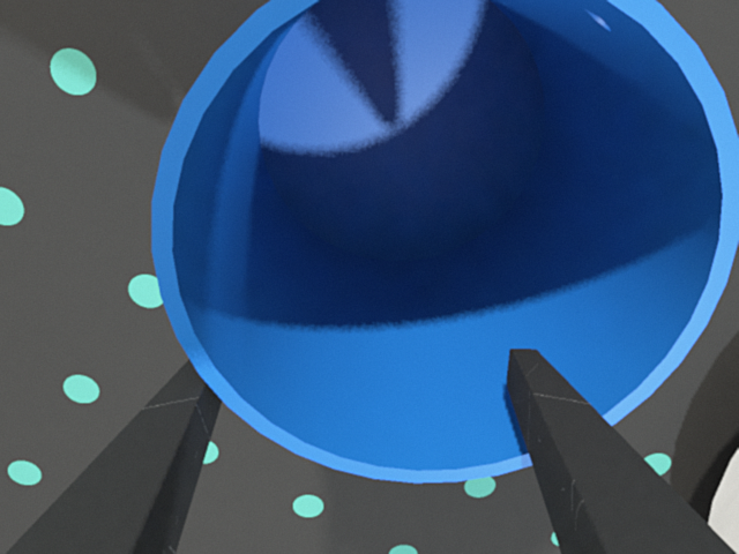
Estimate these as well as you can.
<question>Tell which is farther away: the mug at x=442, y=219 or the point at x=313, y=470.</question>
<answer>The point at x=313, y=470</answer>
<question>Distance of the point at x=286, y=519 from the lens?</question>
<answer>Roughly 24.7 cm</answer>
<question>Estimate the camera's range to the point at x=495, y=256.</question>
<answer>Roughly 17.1 cm</answer>
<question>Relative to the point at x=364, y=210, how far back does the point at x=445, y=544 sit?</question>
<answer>Roughly 7.2 cm</answer>
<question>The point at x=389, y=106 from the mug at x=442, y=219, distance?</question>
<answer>Roughly 3.8 cm</answer>
